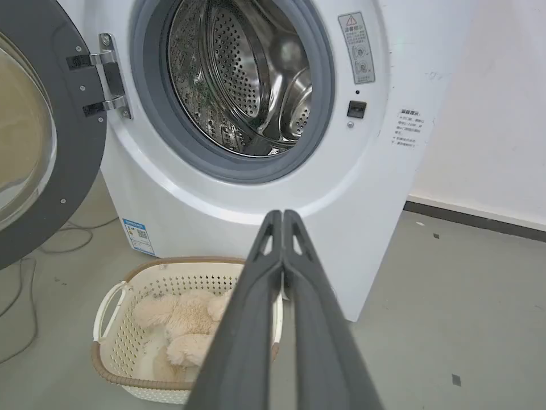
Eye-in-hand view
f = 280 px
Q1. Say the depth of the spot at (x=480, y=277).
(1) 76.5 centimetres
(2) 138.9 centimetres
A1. 1

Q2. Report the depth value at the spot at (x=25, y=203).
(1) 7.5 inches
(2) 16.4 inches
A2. 2

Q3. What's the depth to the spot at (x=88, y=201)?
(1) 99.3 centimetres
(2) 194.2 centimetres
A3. 1

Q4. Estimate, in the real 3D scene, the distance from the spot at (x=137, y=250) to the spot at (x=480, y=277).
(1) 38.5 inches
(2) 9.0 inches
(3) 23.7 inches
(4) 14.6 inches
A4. 1

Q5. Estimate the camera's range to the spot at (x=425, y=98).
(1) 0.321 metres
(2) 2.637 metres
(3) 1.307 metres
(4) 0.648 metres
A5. 1

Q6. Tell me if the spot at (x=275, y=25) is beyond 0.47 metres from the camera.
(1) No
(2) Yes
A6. 2

